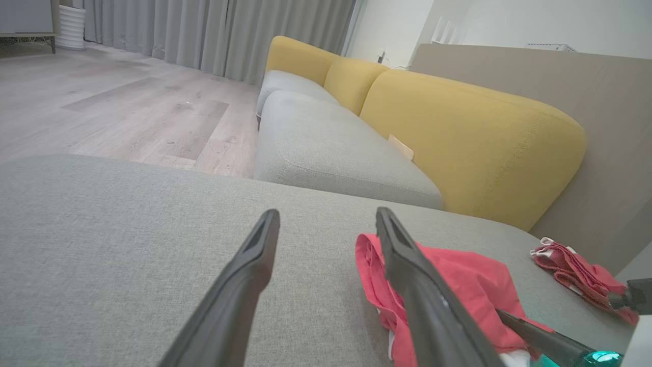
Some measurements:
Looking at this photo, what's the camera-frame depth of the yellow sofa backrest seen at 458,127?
It's 84.7 cm away.
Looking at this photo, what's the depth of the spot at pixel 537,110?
It's 65.6 cm away.
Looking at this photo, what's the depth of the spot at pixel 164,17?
It's 282.2 cm away.
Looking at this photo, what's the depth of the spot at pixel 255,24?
It's 305.9 cm away.
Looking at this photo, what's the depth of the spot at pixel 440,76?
It's 143.8 cm away.
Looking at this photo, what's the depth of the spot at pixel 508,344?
It's 23.1 cm away.
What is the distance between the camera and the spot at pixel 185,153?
It's roughly 117.6 cm from the lens.
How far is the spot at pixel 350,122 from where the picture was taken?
Roughly 114.0 cm.
